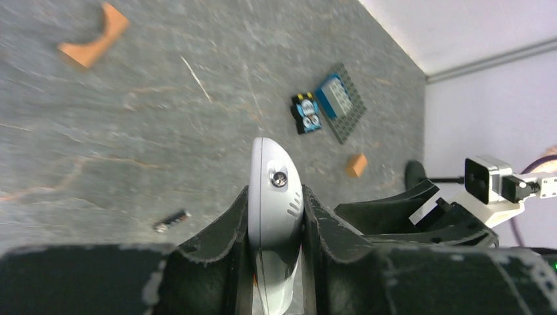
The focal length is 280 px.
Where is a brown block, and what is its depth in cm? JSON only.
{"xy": [356, 164], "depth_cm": 58.2}
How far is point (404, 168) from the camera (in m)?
0.771
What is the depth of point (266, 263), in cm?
10.4
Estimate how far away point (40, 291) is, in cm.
3.2
